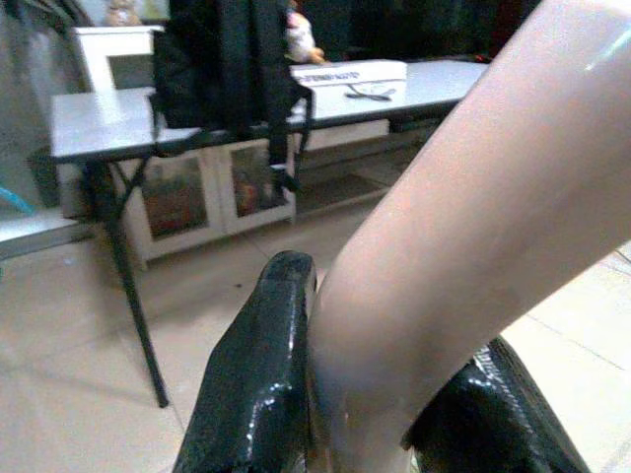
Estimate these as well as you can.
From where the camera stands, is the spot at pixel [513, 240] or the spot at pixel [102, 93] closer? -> The spot at pixel [513, 240].
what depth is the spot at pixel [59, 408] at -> 93.2 cm.
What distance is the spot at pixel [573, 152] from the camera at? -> 5.6 cm.
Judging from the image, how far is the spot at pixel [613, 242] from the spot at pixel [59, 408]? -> 115.9 cm.
